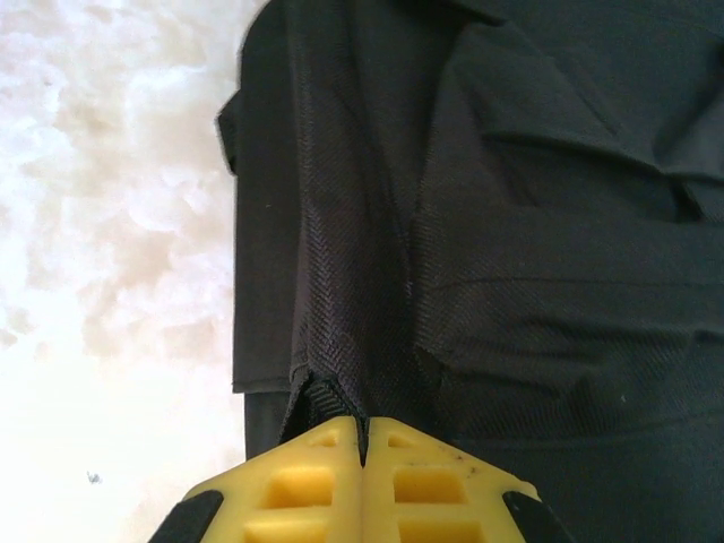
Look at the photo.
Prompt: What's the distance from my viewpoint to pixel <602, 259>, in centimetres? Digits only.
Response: 13.6

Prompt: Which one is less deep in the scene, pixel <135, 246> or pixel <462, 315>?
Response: pixel <462, 315>

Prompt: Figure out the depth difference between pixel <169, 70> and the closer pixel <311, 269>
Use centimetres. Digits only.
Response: 13.9

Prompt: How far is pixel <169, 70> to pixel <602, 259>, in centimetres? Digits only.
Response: 23.4

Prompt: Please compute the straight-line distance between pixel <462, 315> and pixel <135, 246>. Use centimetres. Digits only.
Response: 16.0

